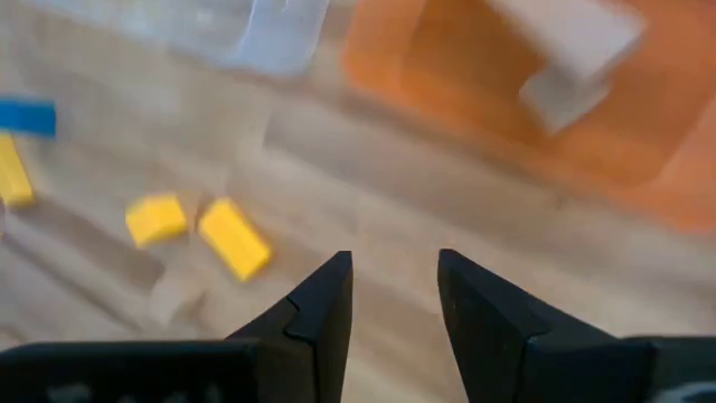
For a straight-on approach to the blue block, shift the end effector 32.8 centimeters left and 1.2 centimeters up.
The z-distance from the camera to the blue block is 33.8 centimeters.
